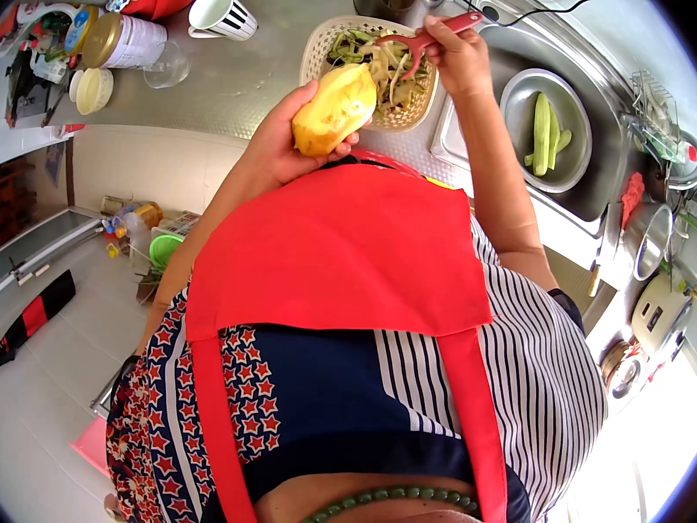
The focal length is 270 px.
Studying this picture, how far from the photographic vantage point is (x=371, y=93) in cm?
23.1

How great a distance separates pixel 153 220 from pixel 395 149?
1.60 metres

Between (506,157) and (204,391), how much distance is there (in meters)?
0.36

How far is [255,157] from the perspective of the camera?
0.823 ft

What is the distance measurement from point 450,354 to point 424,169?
1.372 ft

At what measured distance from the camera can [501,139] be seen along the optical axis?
0.26 meters

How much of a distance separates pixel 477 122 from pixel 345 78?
159 millimetres

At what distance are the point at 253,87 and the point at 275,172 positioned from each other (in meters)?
0.31

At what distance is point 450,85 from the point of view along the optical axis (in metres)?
0.25

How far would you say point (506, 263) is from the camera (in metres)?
0.28

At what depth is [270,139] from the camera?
24.4 centimetres

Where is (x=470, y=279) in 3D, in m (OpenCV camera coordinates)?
(0.073, 0.011, 0.149)

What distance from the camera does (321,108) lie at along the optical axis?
0.22 m

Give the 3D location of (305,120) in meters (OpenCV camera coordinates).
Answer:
(-0.040, -0.135, 0.229)

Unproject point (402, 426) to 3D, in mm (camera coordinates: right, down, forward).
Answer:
(26, 75, 104)

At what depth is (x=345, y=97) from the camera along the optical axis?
0.723 ft

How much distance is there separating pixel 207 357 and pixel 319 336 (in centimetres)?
7.0

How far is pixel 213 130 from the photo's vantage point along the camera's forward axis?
1.511 feet
